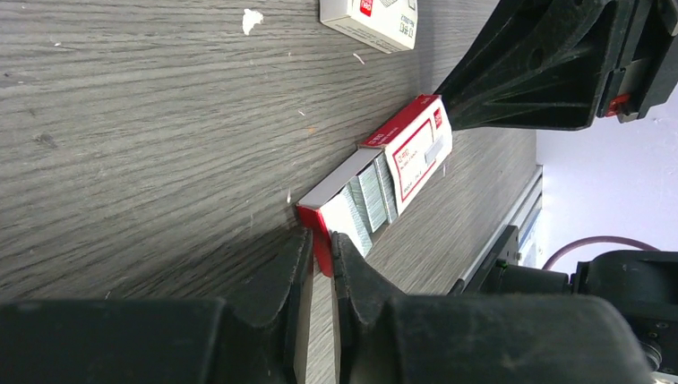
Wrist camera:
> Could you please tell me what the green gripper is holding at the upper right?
The gripper is black; it holds a small box.
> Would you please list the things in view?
Two small boxes, silvery-grey contents in one of them, black robot grippers, a cable, white scraps and a wood-grain surface.
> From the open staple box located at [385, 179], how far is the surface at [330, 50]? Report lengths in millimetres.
approx 60 millimetres
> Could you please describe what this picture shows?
A black robot gripper is at a small red and white box that is partly open on a grey wood-grain surface, with a second black gripper holding its other end and another small box nearby.
